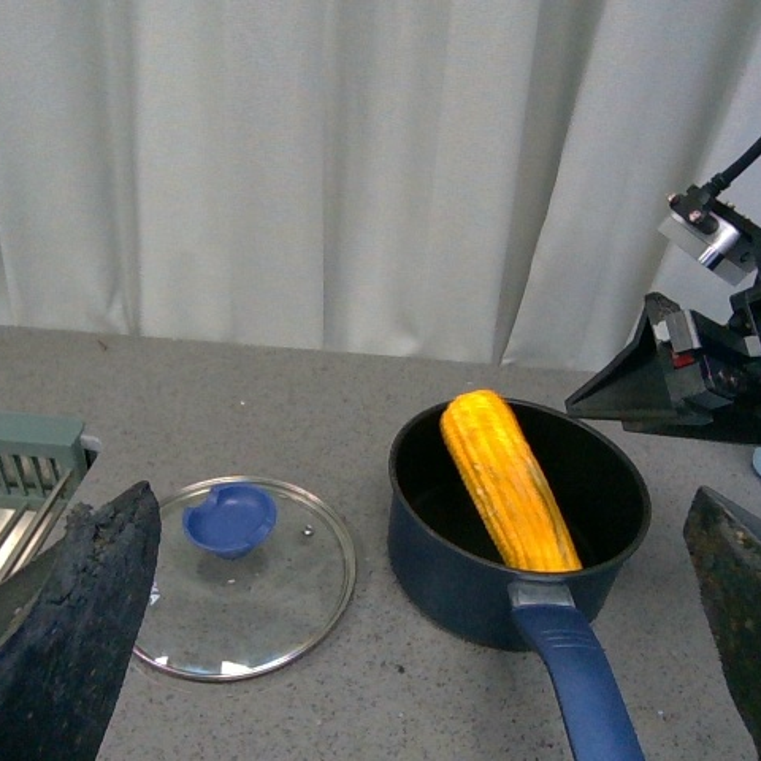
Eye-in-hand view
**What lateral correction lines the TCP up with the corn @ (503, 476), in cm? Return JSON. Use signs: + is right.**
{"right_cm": 8.0}

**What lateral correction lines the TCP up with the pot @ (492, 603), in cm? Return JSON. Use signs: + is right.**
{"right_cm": 6.8}

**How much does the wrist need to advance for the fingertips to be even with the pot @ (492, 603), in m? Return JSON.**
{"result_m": 0.179}

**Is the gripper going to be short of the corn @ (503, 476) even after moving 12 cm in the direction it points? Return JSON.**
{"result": true}

